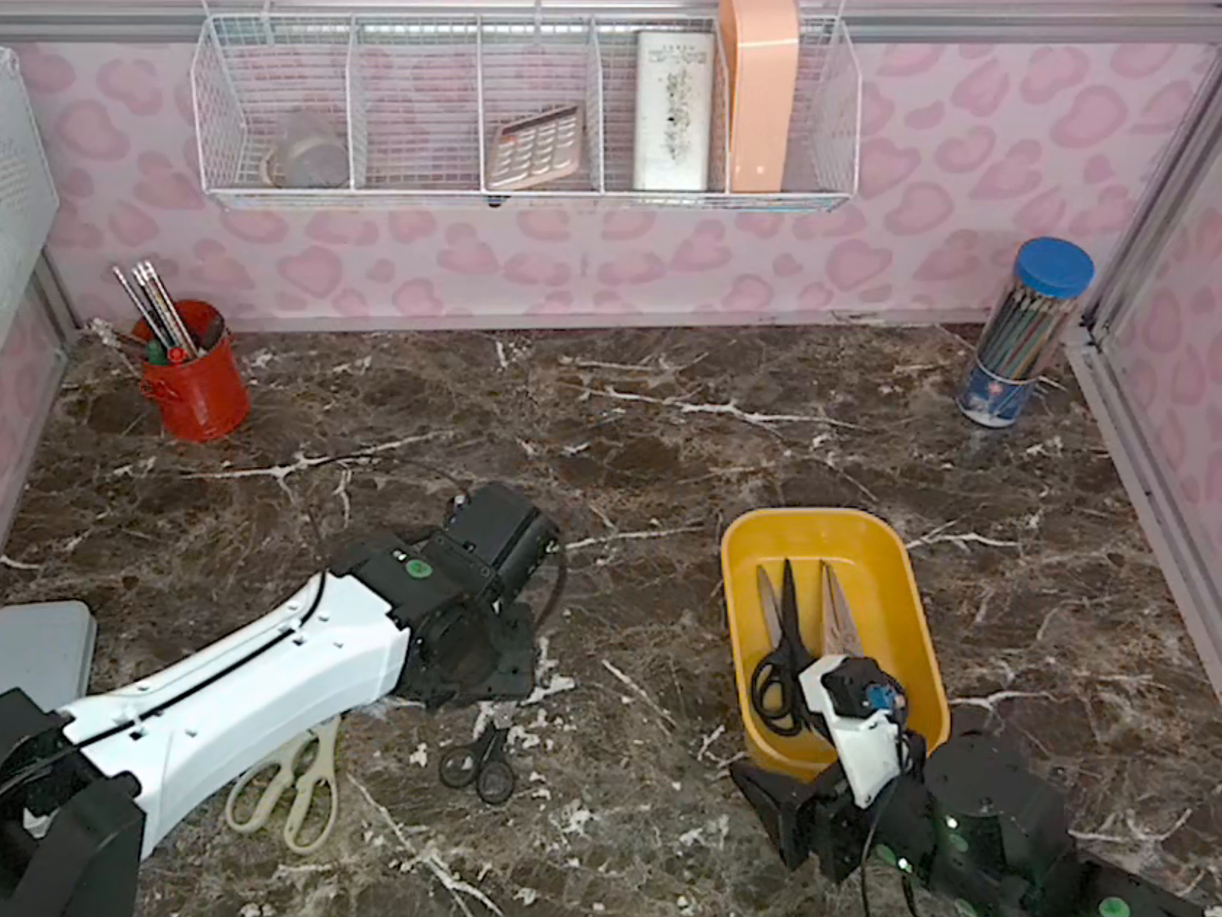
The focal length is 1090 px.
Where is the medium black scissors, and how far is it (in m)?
(479, 765), 0.905 m
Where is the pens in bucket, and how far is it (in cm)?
(170, 340), 110.2 cm
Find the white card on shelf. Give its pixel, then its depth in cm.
(672, 106), 94.4 cm
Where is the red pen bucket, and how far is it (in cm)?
(205, 398), 115.2 cm
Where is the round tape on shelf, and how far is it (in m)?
(302, 161), 0.952 m
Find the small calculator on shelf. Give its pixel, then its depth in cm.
(543, 147), 95.7 cm
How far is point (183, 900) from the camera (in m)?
0.842
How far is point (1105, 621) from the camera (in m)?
0.990
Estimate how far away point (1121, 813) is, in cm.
87.8
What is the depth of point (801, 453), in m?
1.115
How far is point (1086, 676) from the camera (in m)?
0.956
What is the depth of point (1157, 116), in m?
1.075
